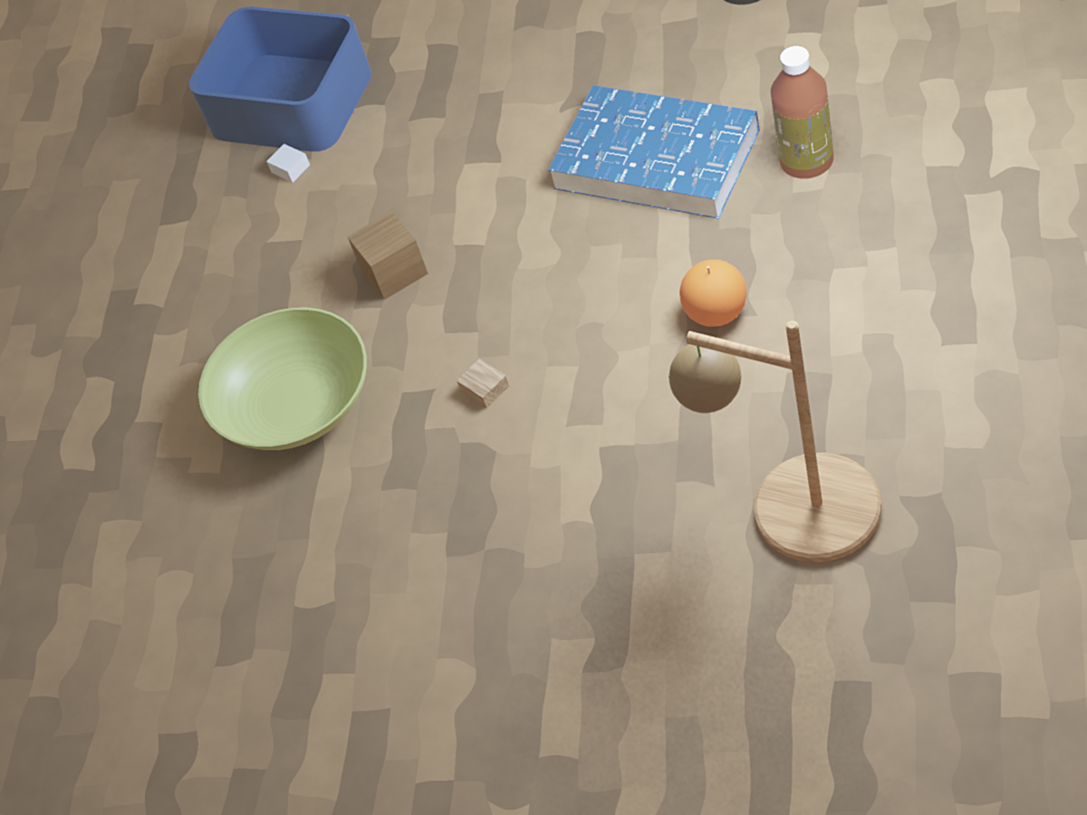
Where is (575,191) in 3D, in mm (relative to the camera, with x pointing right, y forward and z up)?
(38, 2231, 255)

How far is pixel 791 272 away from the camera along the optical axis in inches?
82.55

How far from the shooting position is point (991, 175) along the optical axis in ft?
6.969

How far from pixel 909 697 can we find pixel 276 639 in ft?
2.104

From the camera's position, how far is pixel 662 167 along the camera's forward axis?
2.182m

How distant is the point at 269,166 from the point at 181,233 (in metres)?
0.137

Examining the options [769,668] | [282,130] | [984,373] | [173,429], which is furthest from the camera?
[282,130]

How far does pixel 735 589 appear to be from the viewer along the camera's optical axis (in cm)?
187.0

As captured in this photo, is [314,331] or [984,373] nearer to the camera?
[984,373]

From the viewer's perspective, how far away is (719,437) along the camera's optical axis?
1982 mm

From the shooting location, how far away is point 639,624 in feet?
6.126

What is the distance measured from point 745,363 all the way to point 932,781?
20.50 inches

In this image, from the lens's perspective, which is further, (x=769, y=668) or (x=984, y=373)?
(x=984, y=373)

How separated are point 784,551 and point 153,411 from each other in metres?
0.754

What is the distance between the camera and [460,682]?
1.867 m

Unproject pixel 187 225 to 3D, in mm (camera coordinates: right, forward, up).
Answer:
(-439, 2326, 225)

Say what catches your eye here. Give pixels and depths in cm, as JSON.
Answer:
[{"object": "bowl", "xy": [283, 378], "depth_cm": 214.2}]

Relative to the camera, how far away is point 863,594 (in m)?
1.839
